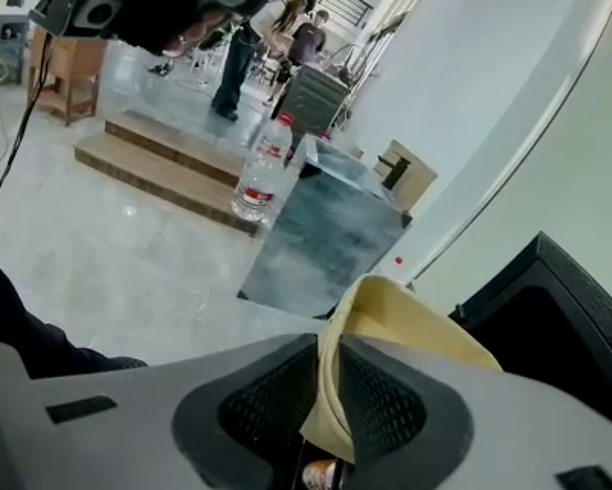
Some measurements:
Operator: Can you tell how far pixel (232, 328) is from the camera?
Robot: ~42.4 in
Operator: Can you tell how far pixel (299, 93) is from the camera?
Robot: ~66.5 in
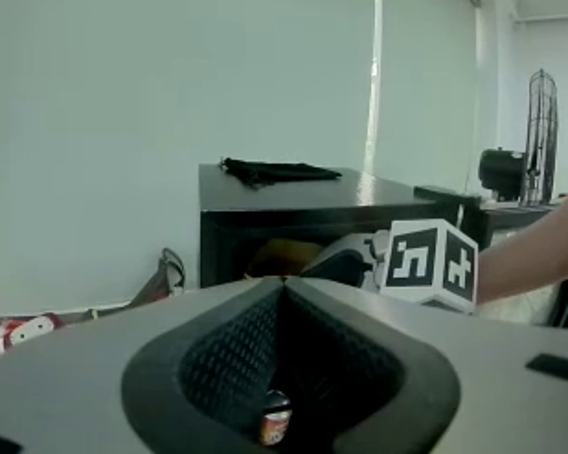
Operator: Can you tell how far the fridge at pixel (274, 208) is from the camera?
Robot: ~12.0 in
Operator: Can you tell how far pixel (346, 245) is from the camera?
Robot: ~14.2 in
